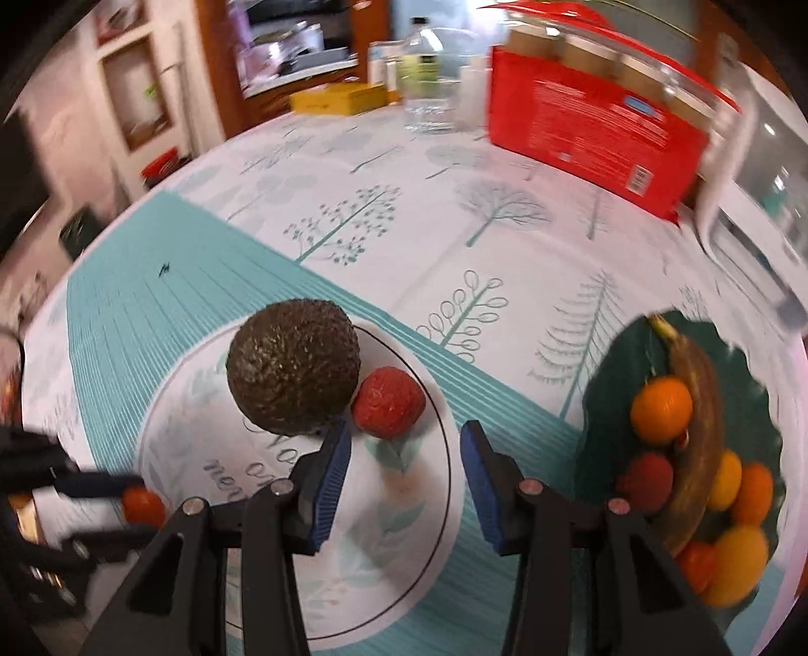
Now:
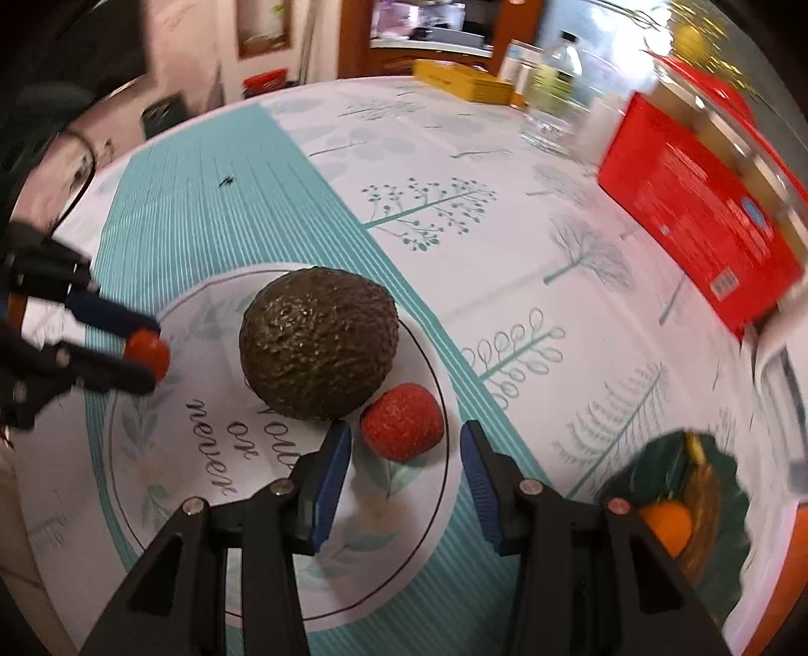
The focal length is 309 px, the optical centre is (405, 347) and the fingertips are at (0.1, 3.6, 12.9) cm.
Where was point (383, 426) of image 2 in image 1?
[371, 409]
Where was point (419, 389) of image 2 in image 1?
[389, 369]
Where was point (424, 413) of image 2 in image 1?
[401, 385]
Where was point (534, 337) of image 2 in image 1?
[475, 294]
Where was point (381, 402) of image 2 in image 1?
[362, 390]
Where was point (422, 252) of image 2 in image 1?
[353, 263]
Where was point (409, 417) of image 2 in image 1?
[388, 393]
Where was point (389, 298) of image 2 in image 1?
[337, 307]
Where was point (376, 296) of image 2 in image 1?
[325, 308]
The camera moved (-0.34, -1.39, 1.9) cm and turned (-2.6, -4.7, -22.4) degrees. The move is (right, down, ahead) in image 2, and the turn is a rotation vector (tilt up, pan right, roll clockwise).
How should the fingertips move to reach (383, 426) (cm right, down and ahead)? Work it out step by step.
In image 1: (371, 409)
Lens distortion: small
Corrected for the turn = (371, 409) rotated by (2.6, 4.7, 22.4) degrees = (378, 382)
Disparity in y = 382 − 426 = -44 px
Pixels from centre = 382 − 347 = 35 px
Depth = (focal length × move down − pixels from centre × move ahead) ÷ disparity = (309 × (-1.39) − 35 × 1.9) ÷ (-44) = (-429.51 − 66.5) ÷ (-44) = -496.01 ÷ (-44) = 11.3 cm
Right of the camera = (x − centre x) × depth ÷ focal length = (383 − 405) × 11.3 ÷ 309 = -0.8 cm
Down from the camera = (y − centre y) × depth ÷ focal length = (426 − 347) × 11.3 ÷ 309 = 2.9 cm
Offset = (right, down, depth) − fingertips = (-0.8, 2.9, 11.3) − (0.1, 3.6, 12.9) = (-0.9, -0.7, -1.6) cm
Would closing now pinch that exact spot? maybe
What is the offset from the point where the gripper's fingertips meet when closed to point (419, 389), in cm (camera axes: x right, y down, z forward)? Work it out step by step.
In image 1: (389, 369)
Lens distortion: small
Corrected for the turn = (389, 369) rotated by (2.6, 4.7, 22.4) degrees = (409, 352)
Disparity in y = 352 − 389 = -37 px
Pixels from centre = 352 − 347 = 5 px
Depth = (focal length × move down − pixels from centre × move ahead) ÷ disparity = (309 × (-1.39) − 5 × 1.9) ÷ (-37) = (-429.51 − 9.5) ÷ (-37) = -439.01 ÷ (-37) = 11.9 cm
Right of the camera = (x − centre x) × depth ÷ focal length = (419 − 405) × 11.9 ÷ 309 = 0.5 cm
Down from the camera = (y − centre y) × depth ÷ focal length = (389 − 347) × 11.9 ÷ 309 = 1.6 cm
Offset = (right, down, depth) − fingertips = (0.5, 1.6, 11.9) − (0.1, 3.6, 12.9) = (0.4, -2.0, -1.0) cm
Would closing now pinch that exact spot? no
